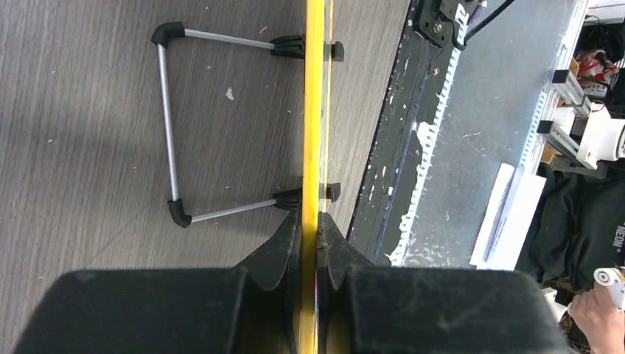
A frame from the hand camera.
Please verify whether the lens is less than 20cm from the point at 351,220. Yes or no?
No
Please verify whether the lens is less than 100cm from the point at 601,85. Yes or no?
No
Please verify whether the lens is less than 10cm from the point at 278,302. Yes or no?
Yes
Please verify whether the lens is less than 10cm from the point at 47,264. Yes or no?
No
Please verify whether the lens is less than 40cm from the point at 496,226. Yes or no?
No
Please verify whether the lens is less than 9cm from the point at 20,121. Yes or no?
No
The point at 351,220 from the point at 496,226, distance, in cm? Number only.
41.2
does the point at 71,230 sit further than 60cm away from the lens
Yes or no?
No
